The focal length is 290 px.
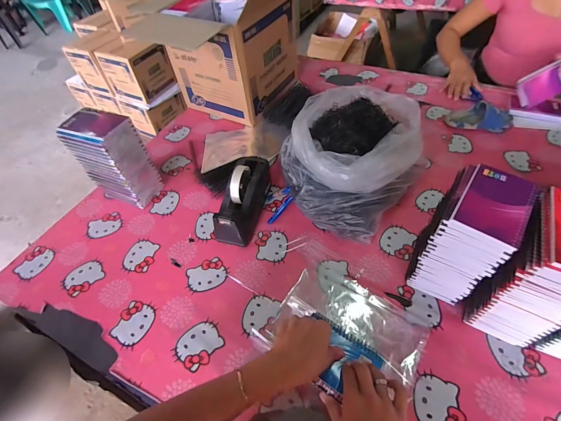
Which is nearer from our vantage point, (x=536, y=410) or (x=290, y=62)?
(x=536, y=410)

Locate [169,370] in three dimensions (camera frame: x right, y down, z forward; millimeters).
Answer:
(-201, 289, 530)

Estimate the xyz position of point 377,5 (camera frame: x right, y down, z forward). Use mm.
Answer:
(612, -1292, 1855)

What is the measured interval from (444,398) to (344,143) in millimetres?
482

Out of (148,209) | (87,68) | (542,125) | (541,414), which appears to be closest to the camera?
(541,414)

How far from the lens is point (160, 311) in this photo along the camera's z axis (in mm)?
602

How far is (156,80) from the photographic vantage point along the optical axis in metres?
2.080

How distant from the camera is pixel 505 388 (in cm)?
47.7

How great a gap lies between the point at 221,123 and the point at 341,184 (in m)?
0.587

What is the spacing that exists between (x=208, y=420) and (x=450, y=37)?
1.374 metres

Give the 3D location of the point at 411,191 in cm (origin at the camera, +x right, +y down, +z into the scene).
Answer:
(33.0, -4.9, 74.3)

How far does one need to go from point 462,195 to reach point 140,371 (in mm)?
618

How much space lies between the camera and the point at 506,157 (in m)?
0.810

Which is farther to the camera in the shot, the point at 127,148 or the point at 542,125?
the point at 542,125

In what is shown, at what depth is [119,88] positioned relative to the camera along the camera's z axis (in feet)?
7.231

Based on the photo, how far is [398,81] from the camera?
1.083 m

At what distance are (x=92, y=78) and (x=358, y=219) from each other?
2508mm

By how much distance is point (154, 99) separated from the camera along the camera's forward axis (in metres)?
2.144

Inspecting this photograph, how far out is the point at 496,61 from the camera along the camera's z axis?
1074 millimetres

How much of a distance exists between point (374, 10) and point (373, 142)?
5.660 feet

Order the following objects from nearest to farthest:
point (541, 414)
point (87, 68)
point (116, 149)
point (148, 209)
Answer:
1. point (541, 414)
2. point (116, 149)
3. point (148, 209)
4. point (87, 68)

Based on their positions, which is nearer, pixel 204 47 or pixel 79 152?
pixel 79 152

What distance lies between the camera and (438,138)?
0.877 meters
